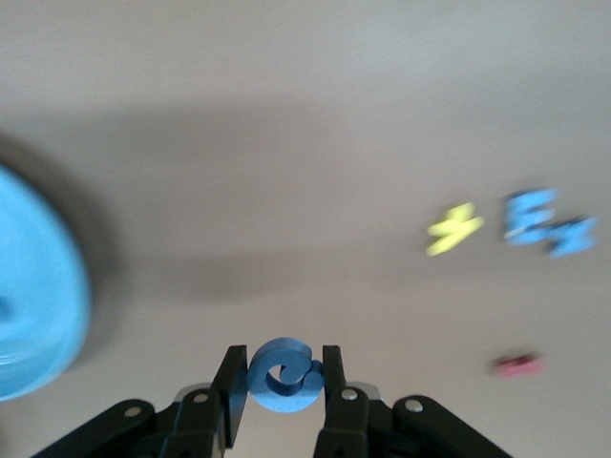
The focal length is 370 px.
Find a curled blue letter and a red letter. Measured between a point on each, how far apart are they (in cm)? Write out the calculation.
Curled blue letter: at (283, 379), depth ≈ 15.0 cm
Red letter: at (516, 364), depth ≈ 30.5 cm
Difference across the image ≈ 19.1 cm
Depth difference = 30.5 - 15.0 = 15.5 cm
Straight-line distance = √(difference across the image² + depth difference²) = √(19.1² + 15.5²) = 24.6 cm
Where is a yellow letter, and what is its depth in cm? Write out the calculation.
Pixel: (455, 229)
Edges: (429, 244), (473, 211)
Span in pixels = √((473 - 429)² + (244 - 211)²) = 55 px
Real span ≈ 3.8 cm
Distance from the camera = focal length × real span / span in pixels = 370 × 3.8 / 55 = 25.6 cm
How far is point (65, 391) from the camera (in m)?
0.30
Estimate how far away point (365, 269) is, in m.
0.27
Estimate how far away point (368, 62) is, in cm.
22.1
